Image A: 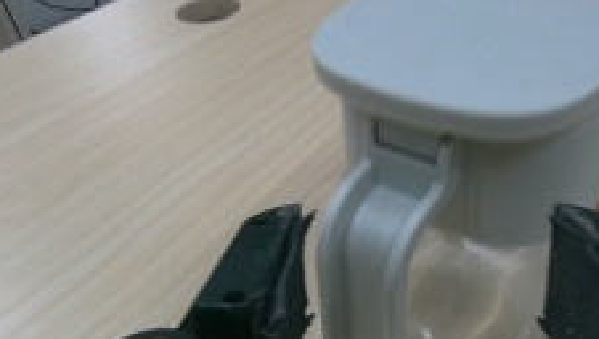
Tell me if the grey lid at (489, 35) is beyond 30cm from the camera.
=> No
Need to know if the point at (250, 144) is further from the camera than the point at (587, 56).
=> Yes
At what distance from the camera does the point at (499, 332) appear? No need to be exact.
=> 20cm
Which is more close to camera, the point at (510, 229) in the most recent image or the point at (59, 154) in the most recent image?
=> The point at (510, 229) in the most recent image
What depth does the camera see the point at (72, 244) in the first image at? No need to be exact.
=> 27cm
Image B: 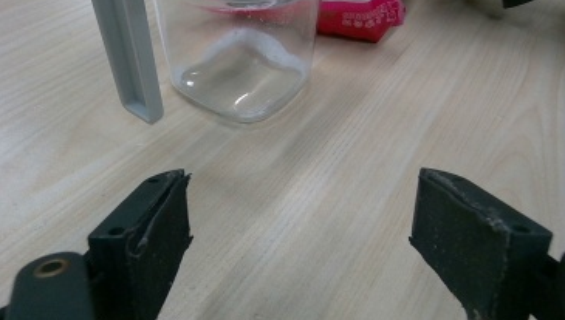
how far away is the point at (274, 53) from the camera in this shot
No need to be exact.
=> 17cm
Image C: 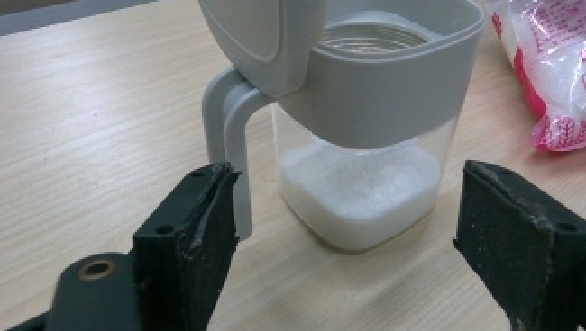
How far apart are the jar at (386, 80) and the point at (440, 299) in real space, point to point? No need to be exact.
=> 11cm
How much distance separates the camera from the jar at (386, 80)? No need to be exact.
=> 12cm
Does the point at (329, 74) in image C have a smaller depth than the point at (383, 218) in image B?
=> Yes
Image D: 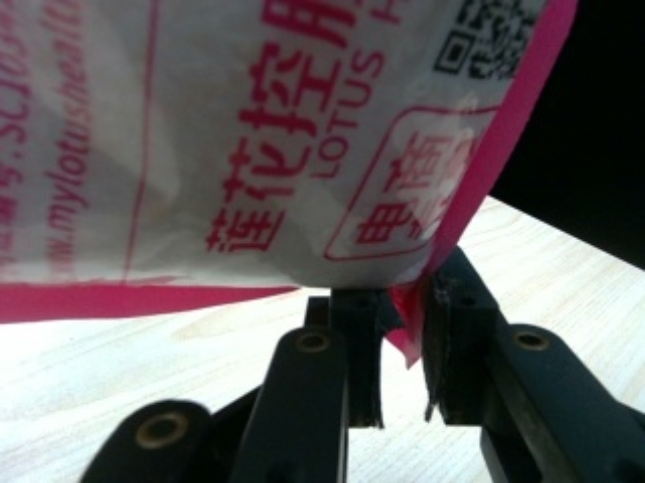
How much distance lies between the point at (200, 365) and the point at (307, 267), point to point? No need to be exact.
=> 14cm
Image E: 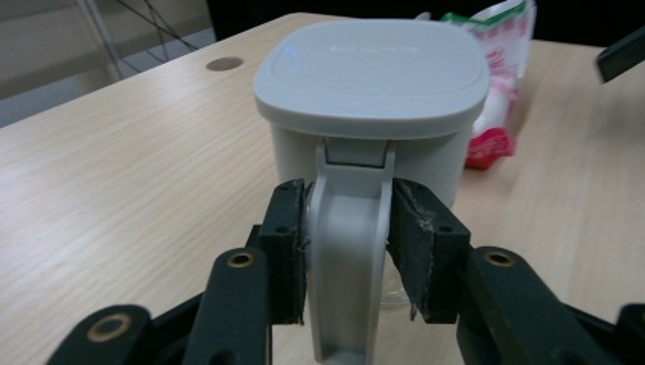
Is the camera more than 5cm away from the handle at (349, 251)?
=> Yes
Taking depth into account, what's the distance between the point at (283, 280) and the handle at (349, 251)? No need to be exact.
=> 2cm
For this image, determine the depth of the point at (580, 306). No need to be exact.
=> 16cm
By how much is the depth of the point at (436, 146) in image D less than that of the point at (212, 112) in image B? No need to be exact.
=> 13cm
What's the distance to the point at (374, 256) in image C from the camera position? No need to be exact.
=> 19cm
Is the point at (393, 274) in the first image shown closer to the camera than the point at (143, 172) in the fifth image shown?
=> Yes
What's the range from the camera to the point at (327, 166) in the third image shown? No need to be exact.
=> 16cm
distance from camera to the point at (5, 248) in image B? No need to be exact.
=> 13cm
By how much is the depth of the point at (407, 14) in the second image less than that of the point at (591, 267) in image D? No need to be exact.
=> 7cm
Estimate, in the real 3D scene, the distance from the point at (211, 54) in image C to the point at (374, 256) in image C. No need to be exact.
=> 25cm
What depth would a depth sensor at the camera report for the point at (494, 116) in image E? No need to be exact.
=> 22cm
